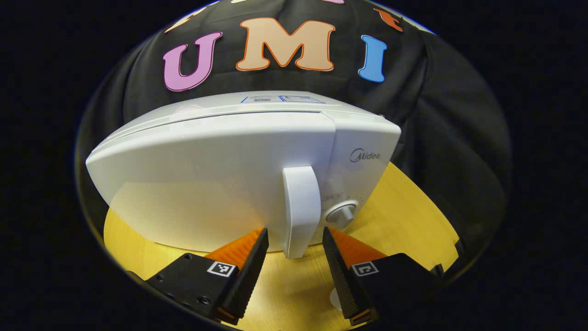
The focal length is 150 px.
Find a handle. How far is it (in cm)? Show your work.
Position in the image: (301, 209)
Endpoints: (286, 212), (321, 212)
Apparent size = 321 − 286 = 35 px
Actual size ≈ 2.2 cm
Depth = focal length × actual size ÷ apparent size = 150 × 2.2 ÷ 35 = 9.4 cm
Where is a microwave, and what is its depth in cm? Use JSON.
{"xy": [220, 179], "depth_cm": 9.2}
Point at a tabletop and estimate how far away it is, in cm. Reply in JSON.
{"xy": [404, 206], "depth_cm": 30.3}
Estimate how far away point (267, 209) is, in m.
0.12
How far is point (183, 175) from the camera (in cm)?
8.3
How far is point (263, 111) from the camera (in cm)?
9.4
